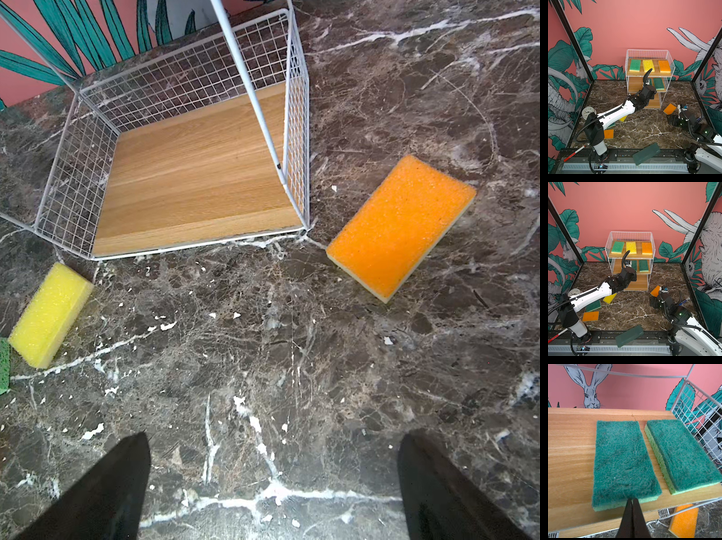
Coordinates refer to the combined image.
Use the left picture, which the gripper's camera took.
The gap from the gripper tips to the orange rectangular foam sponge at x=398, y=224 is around 9.1 inches.
